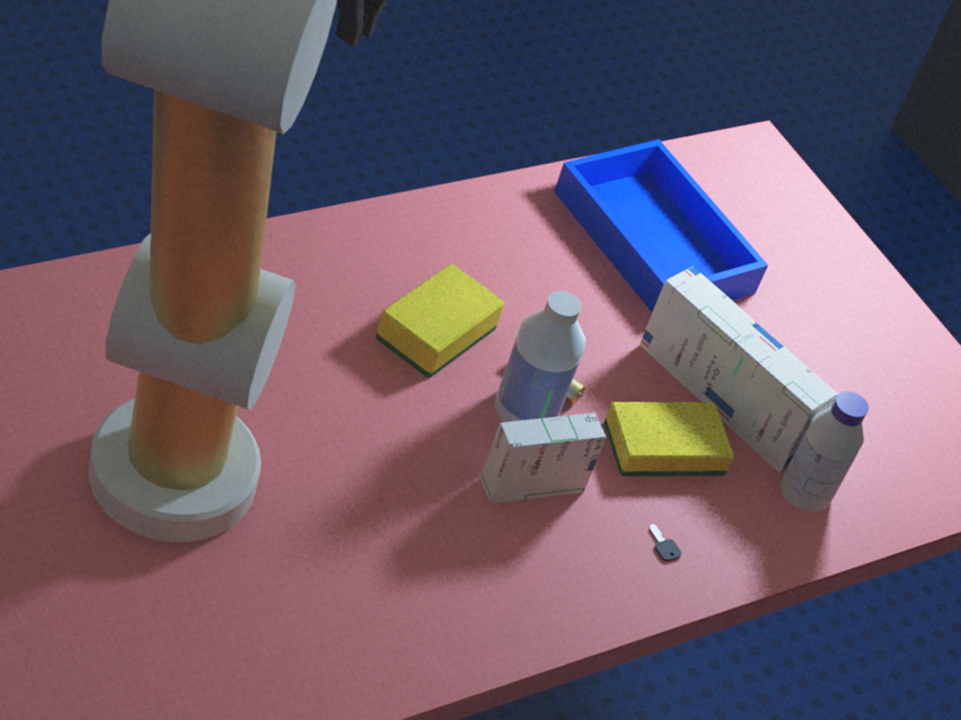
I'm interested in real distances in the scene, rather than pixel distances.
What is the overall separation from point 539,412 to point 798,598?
28.1cm

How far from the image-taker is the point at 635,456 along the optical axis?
1.797 metres

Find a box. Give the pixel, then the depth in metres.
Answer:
(542, 457), 1.730 metres

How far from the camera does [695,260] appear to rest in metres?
2.037

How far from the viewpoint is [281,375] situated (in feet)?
5.923

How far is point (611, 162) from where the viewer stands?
206.8 cm

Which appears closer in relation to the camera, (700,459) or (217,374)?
(217,374)

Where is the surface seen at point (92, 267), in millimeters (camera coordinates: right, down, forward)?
(-353, -84, 1844)

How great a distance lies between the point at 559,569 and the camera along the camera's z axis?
172.4cm

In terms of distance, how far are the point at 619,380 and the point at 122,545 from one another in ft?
1.675

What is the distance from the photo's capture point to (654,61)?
3.592 m

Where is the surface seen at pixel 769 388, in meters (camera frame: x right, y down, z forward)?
(0.260, 0.026, 1.829)

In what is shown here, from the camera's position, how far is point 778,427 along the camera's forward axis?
1.839 metres

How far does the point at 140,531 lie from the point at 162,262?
296 millimetres

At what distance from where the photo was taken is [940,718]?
8.898 feet

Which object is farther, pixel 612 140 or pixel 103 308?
pixel 612 140

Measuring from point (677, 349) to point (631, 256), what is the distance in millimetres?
126

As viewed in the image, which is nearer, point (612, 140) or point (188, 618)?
point (188, 618)
